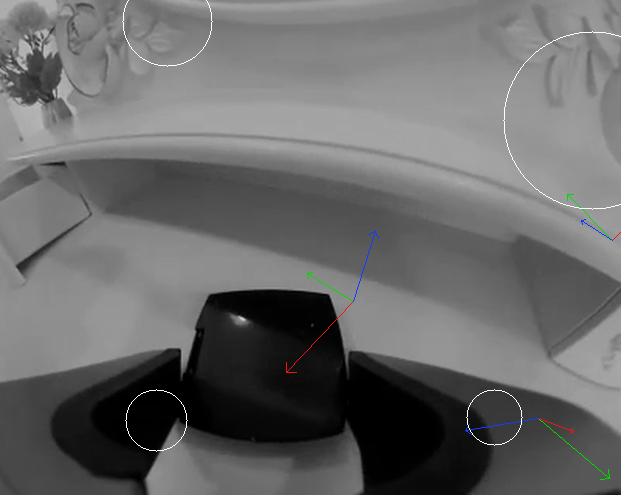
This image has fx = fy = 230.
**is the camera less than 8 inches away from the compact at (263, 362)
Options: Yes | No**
Yes

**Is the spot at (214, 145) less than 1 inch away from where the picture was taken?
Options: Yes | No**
No

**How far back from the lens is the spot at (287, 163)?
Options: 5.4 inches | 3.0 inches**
3.0 inches

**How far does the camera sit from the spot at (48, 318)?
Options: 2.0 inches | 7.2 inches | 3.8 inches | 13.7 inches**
3.8 inches

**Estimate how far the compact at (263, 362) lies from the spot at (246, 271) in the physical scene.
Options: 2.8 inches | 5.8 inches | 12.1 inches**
2.8 inches

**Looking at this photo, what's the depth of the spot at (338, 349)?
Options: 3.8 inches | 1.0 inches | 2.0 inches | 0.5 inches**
3.8 inches

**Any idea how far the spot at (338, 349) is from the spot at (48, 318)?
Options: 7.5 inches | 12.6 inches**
7.5 inches

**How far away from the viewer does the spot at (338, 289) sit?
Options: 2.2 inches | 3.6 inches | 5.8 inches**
5.8 inches

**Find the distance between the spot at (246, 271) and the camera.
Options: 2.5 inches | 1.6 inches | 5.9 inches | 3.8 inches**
5.9 inches

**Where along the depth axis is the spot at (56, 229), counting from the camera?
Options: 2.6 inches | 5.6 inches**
5.6 inches

